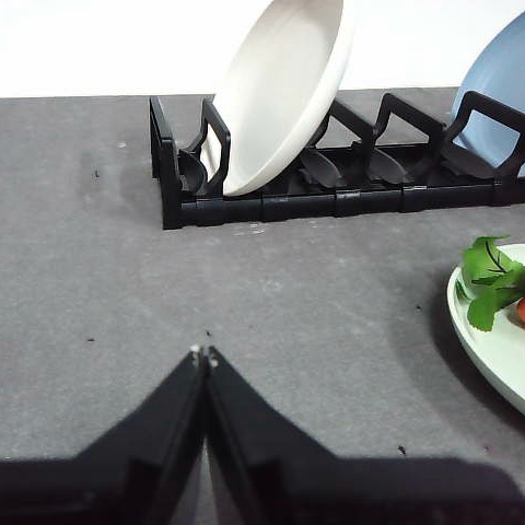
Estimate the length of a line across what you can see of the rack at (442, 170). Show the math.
Physical size ≈ 10.5 cm
Edges: (344, 104), (352, 215)
Size in pixels = sqrt((352 - 344)^2 + (215 - 104)^2) = 111 px
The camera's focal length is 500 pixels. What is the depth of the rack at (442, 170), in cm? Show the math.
Depth = focal length * physical size / size in pixels = 500 * 10.5 / 111 = 47.3 cm
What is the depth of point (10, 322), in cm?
31.5
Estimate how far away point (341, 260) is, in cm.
38.3
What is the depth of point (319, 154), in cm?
49.2
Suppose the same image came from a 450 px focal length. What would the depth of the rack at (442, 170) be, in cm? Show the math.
Depth = focal length * physical size / size in pixels = 450 * 10.5 / 111 = 42.6 cm
